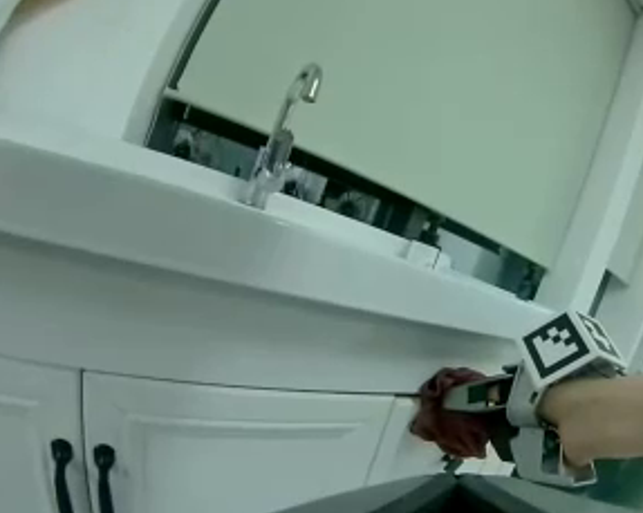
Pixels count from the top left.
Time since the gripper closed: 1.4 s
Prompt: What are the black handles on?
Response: White cabinet doors

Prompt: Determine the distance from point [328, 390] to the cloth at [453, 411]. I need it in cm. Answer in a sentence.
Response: In the real scene, point [328, 390] and the cloth at [453, 411] are separated by 14.3 centimeters, point to point.

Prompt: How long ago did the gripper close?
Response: 1.4 s

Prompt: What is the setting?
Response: It is an indoor sink area with a white counter in front of a pale blind.

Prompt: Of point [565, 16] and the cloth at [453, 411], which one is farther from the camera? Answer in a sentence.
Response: Of the pair the cloth at [453, 411] and point [565, 16], the one farther out is point [565, 16].

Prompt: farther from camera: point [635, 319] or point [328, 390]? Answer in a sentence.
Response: Of the two, point [635, 319] and point [328, 390], the farther is point [635, 319].

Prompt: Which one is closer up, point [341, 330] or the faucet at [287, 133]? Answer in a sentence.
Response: Measured from the camera, the closer of point [341, 330] and the faucet at [287, 133] is point [341, 330].

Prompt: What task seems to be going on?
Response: A gripper is holding a dark red cloth near the front of the cabinets, perhaps to wipe them.

